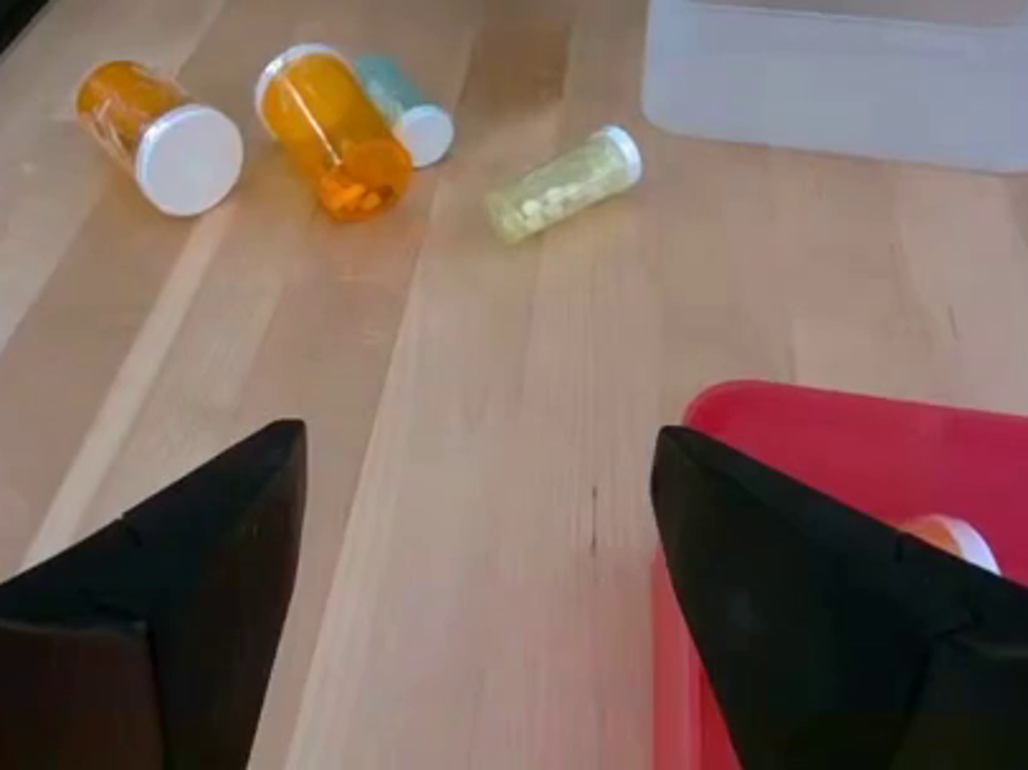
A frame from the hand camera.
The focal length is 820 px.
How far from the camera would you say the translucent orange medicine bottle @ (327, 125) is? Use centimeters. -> 33.0 centimeters.
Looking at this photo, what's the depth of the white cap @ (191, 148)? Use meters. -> 0.325 meters.
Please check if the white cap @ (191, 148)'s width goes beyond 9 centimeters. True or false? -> False.
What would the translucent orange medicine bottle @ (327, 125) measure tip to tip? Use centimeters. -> 7.7 centimeters.
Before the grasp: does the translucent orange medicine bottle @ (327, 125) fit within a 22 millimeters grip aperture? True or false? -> False.
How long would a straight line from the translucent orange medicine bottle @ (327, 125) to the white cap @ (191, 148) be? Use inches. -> 2.2 inches.
